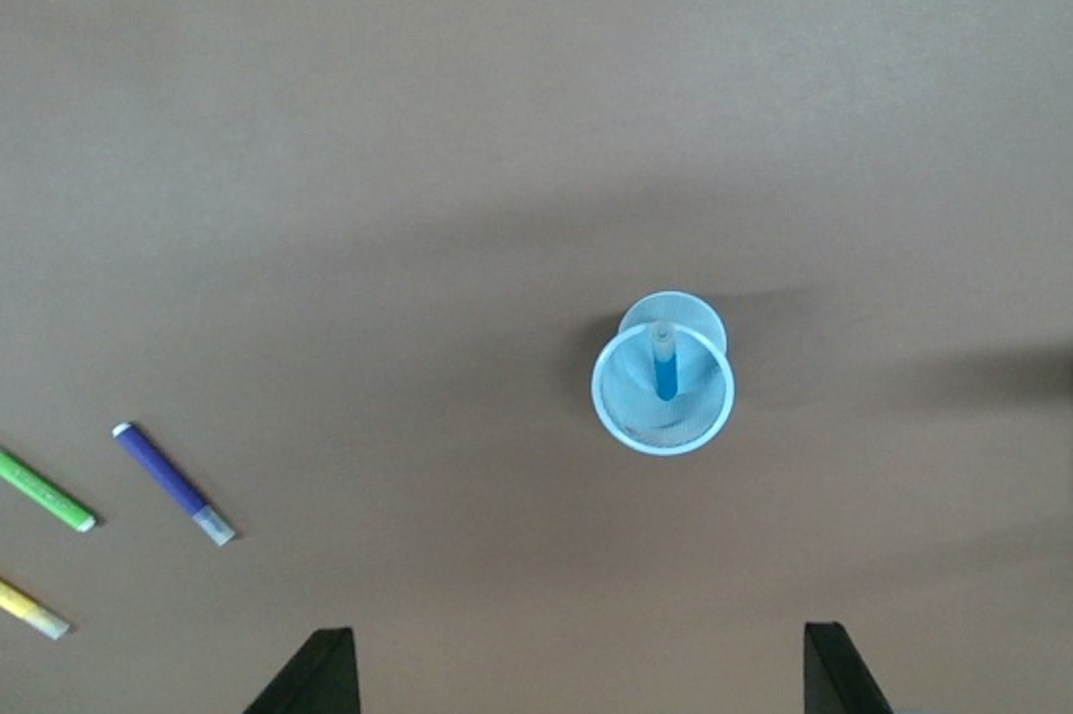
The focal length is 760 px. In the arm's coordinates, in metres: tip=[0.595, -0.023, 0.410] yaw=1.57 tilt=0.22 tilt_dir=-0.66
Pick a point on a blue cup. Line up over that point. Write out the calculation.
Blue cup: pixel (664, 392)
Going straight down, the gripper lands at: (685, 284)
Gap right in the picture ≈ -0.014 m
Gap up in the picture ≈ -0.078 m
Picture right, in the arm's axes = (cos(yaw), sin(yaw)) = (cos(1.57), sin(1.57)) = (0.001, 1.000)
Picture up, in the arm's axes = (-sin(yaw), cos(yaw)) = (-1.000, 0.001)
Move = gap right × picture right + gap up × picture up = -0.014 × (0.001, 1.000) + (-0.078) × (-1.000, 0.001) = (0.078, -0.014) m
New position = tip + move = (0.595, -0.023) + (0.078, -0.014) = (0.673, -0.037) m
Length of the move = √(0.078² + (-0.014)²) = 0.079 m
Lined up already (within 0.02 m)? 0.079 ≥ 0.02, so no
